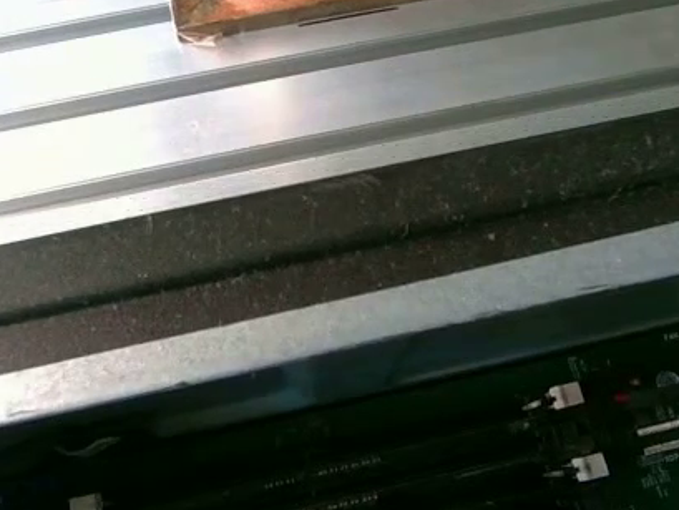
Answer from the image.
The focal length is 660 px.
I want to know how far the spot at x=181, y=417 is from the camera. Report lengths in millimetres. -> 201
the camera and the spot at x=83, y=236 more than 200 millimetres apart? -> no
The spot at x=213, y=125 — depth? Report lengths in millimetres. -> 266
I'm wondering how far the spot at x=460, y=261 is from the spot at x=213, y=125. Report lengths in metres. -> 0.213
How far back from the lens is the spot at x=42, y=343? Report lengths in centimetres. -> 6.7
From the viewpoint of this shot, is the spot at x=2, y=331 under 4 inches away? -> yes
